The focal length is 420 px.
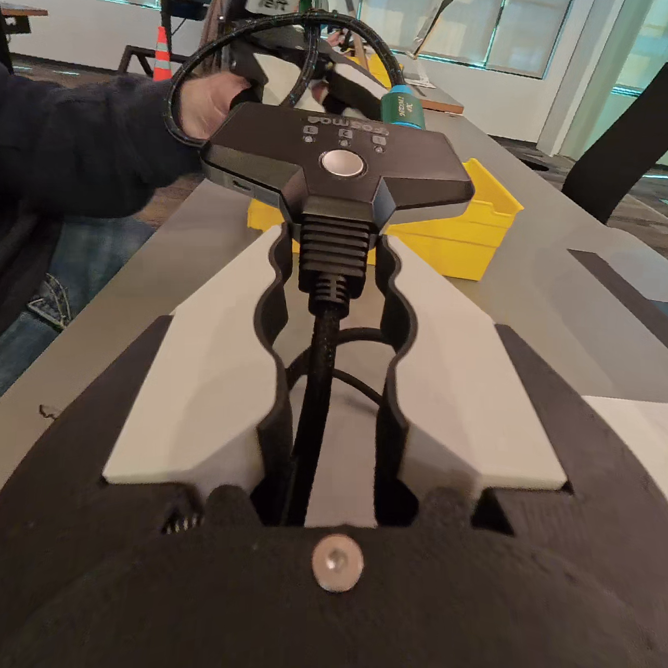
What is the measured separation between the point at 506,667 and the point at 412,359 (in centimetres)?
4.7

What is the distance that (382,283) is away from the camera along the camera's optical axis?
4.95 inches

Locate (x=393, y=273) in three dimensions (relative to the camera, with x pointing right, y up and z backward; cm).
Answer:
(1.6, 1.7, -11.0)

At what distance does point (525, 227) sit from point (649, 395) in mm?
383

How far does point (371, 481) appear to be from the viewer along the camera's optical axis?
10.86 inches

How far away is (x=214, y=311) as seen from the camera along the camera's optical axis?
9.5cm

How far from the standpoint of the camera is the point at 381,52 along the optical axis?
0.641 ft

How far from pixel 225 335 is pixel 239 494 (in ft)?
0.116

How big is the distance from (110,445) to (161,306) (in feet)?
1.077

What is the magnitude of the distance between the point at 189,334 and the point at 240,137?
3.41 inches

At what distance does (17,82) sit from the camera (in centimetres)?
35.7

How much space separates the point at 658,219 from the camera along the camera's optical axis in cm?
326.6

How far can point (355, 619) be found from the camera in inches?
1.97

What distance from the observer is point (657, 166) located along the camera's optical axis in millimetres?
4511

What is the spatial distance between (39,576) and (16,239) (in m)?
0.395

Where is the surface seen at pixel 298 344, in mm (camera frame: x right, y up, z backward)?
(-31, -6, -364)

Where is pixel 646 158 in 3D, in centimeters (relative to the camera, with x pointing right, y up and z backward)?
(77.8, 44.1, -98.6)

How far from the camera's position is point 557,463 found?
68 mm
